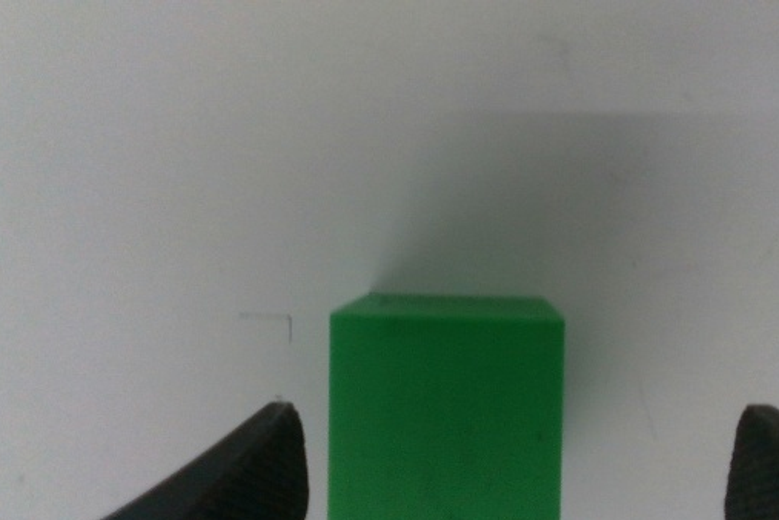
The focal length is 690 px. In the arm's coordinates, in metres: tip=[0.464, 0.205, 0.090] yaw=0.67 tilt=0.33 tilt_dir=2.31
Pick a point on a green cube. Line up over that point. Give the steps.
Green cube: at (444, 425)
Spot straight below the gripper: (513, 421)
Error right in the image ≈ -0.015 m
Error up in the image ≈ -0.001 m
Image right, in the arm's axes = (cos(yaw), sin(yaw)) = (cos(0.67), sin(0.67)) = (0.784, 0.621)
Image up, in the arm's axes = (-sin(yaw), cos(yaw)) = (-0.621, 0.784)
Move = error right · image right + error up · image up = -0.015 · (0.784, 0.621) + (-0.001) · (-0.621, 0.784) = (-0.011, -0.010) m
Target = tip + move = (0.464, 0.205) + (-0.011, -0.010) = (0.453, 0.195) m
Length of the move = √((-0.011)² + (-0.010)²) = 0.015 m
Lined up already (within 0.02 m)? 0.015 < 0.02, so yes
